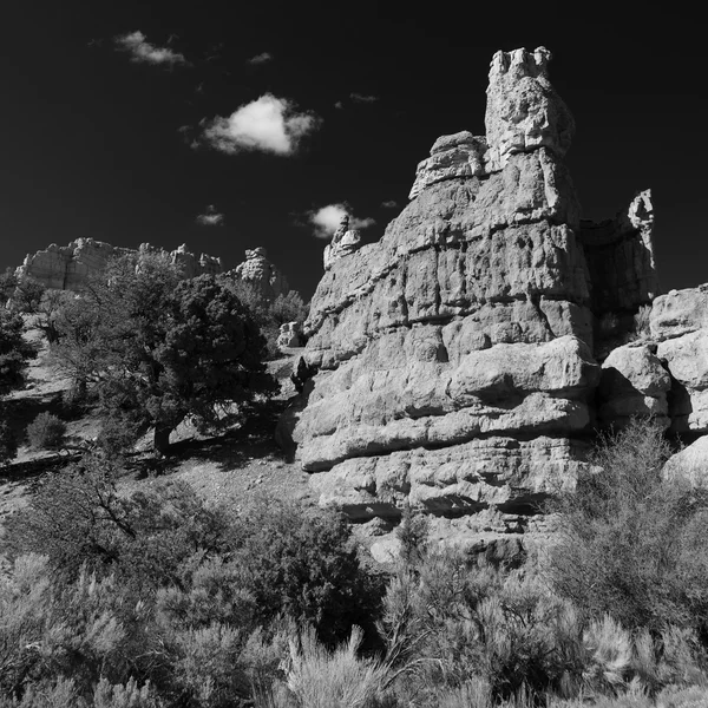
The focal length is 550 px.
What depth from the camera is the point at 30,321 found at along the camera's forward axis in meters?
52.5

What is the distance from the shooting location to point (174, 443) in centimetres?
2597

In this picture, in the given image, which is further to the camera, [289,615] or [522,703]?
[289,615]

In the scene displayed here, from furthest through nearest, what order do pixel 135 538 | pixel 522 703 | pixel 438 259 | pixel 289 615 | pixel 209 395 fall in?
1. pixel 209 395
2. pixel 438 259
3. pixel 135 538
4. pixel 289 615
5. pixel 522 703

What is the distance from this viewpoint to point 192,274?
7944 cm

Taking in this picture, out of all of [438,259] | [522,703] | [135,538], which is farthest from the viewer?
[438,259]

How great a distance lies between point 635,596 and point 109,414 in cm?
2136

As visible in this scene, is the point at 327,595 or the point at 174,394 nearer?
the point at 327,595

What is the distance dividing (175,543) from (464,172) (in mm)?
16653

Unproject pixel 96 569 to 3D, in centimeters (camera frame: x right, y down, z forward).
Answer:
(-629, 525, 1341)

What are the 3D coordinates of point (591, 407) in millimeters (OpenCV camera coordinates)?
(6835, 1543, 15805)

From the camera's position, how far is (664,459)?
14.9 m

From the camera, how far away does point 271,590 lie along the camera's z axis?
11695mm

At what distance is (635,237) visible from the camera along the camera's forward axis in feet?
70.0

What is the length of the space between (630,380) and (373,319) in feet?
31.1

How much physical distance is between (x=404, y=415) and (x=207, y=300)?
12.1 meters

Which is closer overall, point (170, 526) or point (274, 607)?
point (274, 607)

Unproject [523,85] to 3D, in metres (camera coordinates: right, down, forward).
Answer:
(6.02, -9.54, 19.53)

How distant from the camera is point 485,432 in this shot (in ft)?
51.0

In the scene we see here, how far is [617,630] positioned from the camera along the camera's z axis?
10633 millimetres

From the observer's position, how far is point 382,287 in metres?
21.8

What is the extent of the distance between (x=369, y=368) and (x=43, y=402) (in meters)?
22.2

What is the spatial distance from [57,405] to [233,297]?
13936 millimetres
